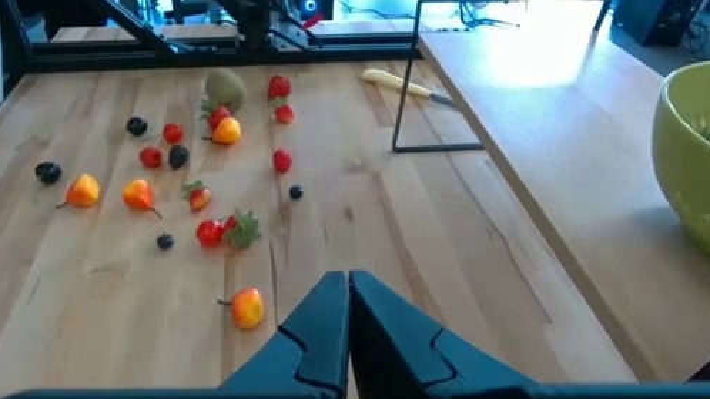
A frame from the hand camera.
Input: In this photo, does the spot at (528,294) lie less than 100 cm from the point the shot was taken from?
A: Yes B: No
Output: A
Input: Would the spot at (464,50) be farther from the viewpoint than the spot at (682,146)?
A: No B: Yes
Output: B
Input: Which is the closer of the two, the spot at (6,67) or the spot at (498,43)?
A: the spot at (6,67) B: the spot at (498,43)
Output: B
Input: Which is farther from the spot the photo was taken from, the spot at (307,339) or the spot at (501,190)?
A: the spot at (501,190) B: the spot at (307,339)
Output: A
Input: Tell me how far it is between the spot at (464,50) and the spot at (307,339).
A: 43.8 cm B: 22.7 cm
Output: A
